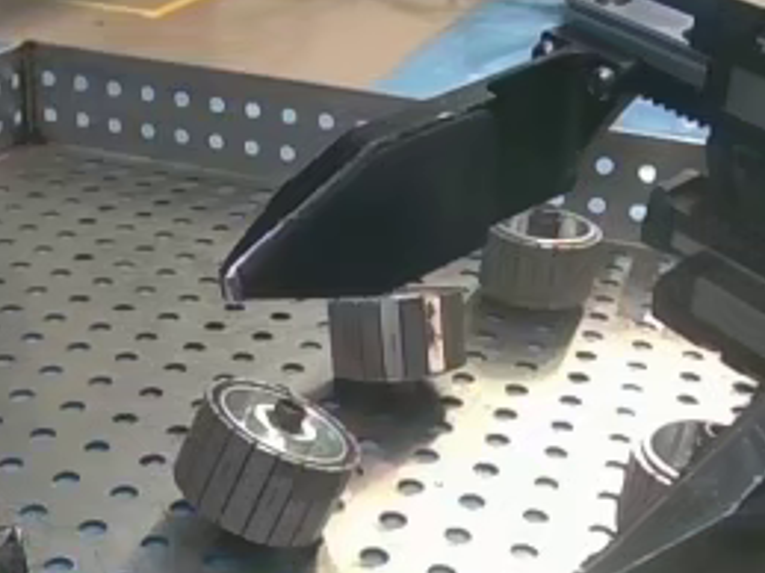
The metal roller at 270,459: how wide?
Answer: 3.4 centimetres
